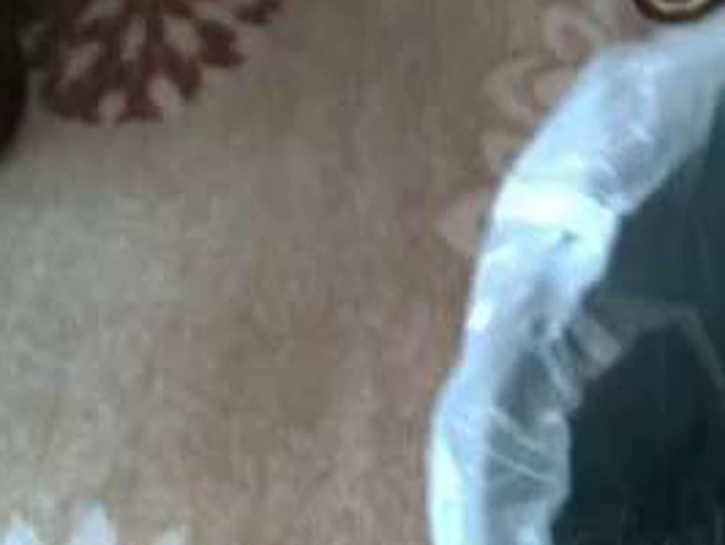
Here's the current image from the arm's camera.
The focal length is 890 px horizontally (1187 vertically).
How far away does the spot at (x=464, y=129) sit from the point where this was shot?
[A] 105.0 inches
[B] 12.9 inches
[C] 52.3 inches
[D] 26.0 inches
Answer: [D] 26.0 inches
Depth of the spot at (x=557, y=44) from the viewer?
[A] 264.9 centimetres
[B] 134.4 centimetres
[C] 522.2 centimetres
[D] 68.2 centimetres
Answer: [D] 68.2 centimetres
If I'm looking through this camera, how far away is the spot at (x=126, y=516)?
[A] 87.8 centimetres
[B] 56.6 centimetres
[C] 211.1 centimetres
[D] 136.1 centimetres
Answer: [B] 56.6 centimetres
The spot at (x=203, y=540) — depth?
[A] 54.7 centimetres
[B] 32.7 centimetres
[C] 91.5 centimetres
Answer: [A] 54.7 centimetres
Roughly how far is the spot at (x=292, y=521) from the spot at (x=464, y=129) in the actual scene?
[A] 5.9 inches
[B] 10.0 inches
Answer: [B] 10.0 inches
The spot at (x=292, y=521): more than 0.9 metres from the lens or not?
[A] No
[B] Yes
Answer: [A] No
